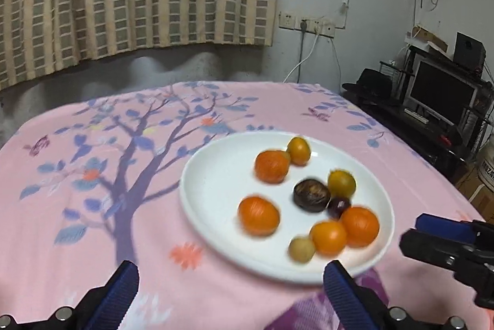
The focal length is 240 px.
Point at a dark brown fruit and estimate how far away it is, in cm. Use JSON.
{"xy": [311, 193], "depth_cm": 26.7}
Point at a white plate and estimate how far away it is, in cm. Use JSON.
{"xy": [217, 178], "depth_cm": 30.8}
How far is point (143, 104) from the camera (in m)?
0.495
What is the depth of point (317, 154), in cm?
35.5
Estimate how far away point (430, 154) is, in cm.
76.6
